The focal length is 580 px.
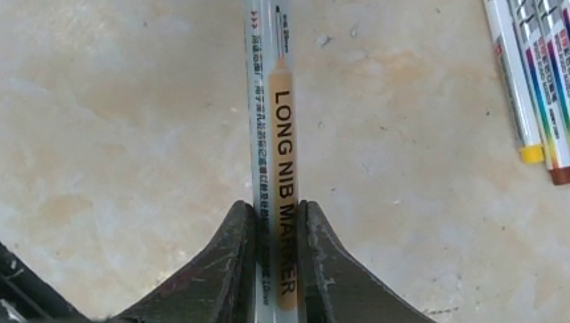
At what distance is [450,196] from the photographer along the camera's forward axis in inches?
10.15

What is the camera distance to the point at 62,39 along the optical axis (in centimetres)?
26.6

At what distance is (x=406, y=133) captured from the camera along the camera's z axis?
0.26m

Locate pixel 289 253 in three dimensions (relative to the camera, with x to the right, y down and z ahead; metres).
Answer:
(0.001, 0.022, 0.141)

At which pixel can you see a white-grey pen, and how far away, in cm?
(272, 78), 13.3 cm

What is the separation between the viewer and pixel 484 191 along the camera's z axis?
0.845 feet

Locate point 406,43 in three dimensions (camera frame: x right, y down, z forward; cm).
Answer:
(5.6, -5.5, 26.2)

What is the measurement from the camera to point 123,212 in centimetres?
26.2

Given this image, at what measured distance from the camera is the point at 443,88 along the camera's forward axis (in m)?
0.26

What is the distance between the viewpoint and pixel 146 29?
0.27 m

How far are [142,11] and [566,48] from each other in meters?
0.19

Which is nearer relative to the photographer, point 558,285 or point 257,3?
point 257,3

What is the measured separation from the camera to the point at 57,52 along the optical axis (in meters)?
0.27

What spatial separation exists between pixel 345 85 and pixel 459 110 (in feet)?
0.17

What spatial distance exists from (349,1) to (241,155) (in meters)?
0.09

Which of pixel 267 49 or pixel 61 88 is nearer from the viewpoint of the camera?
pixel 267 49

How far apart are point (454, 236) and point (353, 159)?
0.06 metres
